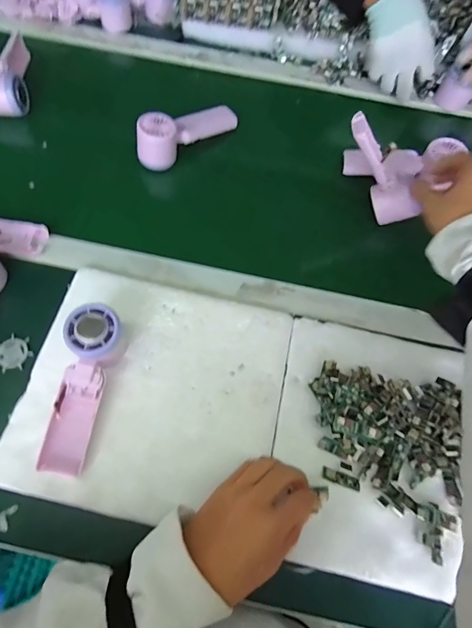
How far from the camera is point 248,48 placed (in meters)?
0.666

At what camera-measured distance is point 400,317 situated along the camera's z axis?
477mm

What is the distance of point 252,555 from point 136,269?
336mm

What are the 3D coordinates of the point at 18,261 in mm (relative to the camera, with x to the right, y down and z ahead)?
(-275, -66, 464)

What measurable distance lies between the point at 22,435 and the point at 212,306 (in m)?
0.241

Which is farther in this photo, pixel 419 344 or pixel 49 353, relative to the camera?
pixel 419 344

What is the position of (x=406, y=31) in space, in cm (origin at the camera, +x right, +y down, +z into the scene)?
(24.3, -40.4, 53.8)

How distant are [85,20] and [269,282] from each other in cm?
61.3

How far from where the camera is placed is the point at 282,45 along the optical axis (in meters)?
0.648

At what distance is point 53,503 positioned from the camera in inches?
14.14

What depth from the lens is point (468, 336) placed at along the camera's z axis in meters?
0.339

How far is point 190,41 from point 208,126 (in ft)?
0.805

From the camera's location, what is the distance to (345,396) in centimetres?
39.1

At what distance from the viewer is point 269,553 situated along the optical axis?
301 millimetres

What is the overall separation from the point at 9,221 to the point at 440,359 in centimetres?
56.0

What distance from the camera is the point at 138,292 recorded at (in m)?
0.450

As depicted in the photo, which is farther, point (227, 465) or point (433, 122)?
point (433, 122)

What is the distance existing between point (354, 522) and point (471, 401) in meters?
0.161

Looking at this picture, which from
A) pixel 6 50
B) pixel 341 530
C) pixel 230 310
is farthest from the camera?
pixel 6 50

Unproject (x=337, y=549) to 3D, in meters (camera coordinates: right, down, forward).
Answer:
(0.097, 0.226, 0.365)

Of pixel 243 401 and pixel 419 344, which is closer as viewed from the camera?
pixel 243 401

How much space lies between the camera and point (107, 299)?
0.439 meters

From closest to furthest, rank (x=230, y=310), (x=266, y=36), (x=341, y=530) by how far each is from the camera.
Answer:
(x=341, y=530)
(x=230, y=310)
(x=266, y=36)
